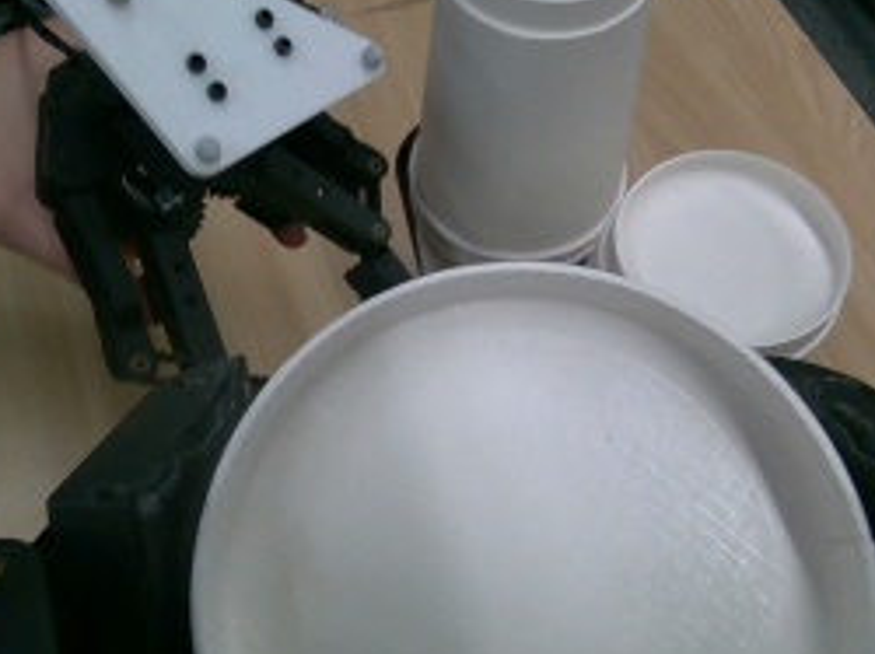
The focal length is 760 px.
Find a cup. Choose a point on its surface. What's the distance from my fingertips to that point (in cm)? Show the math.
Where the fingertips would meet: pixel (498, 424), depth ≈ 11.2 cm
Cup: pixel (540, 8), depth ≈ 21.0 cm
Ahead = object depth − fingertip depth = 21.0 − 11.2 = 9.8 cm
Right of the fingertips ≈ 2.0 cm
Down from the fingertips ≈ -10.8 cm
Distance = √(ahead² + right² + down²) = √(9.8² + 2.0² + (-10.8)²) = 14.7 cm
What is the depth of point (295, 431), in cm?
8.0
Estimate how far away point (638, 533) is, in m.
0.077
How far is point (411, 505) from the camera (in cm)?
7.8
